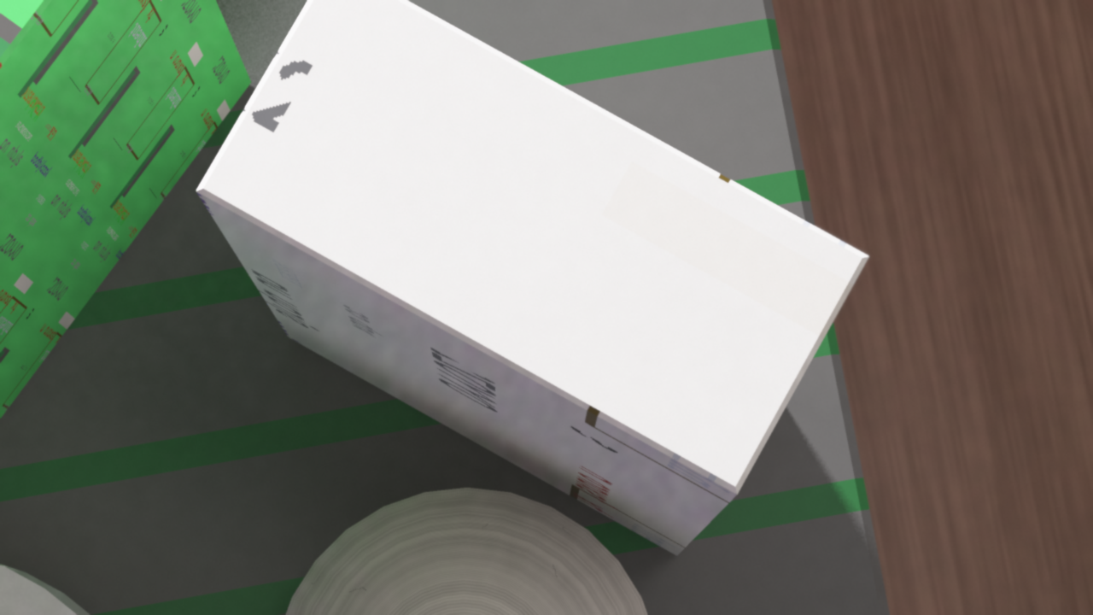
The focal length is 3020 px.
For this image, determine the depth of the box located at 523,263. [cm]
About 42.9 centimeters.
Distance from camera: which is greater, the surface at 478,282 or the surface at 63,125?
The surface at 63,125.
i need the depth for the surface at 542,85
[cm]
About 43.2 centimeters.
Depth to the surface at 349,477, please. [cm]
About 59.5 centimeters.
Estimate the distance from the camera to the surface at 706,541. [cm]
About 59.4 centimeters.
